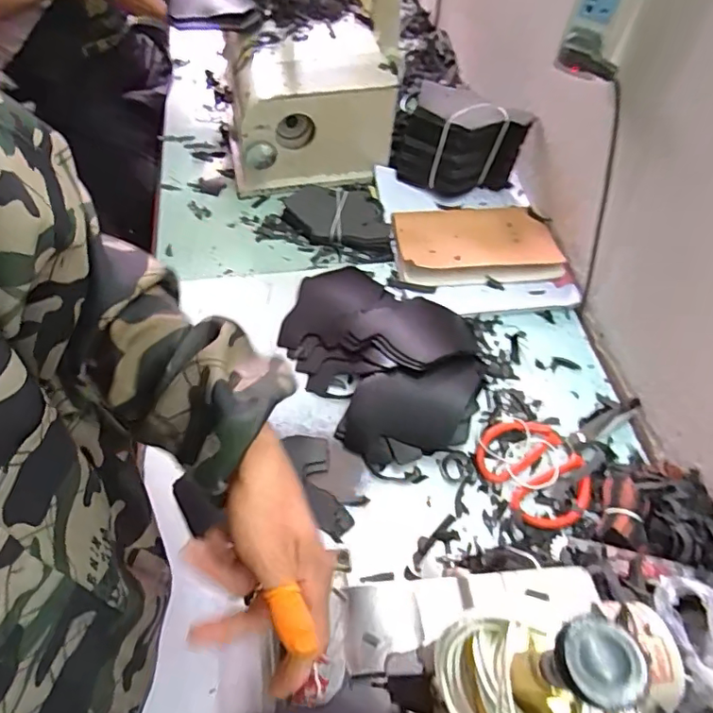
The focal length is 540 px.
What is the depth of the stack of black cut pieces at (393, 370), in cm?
63.3
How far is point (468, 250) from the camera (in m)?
0.716
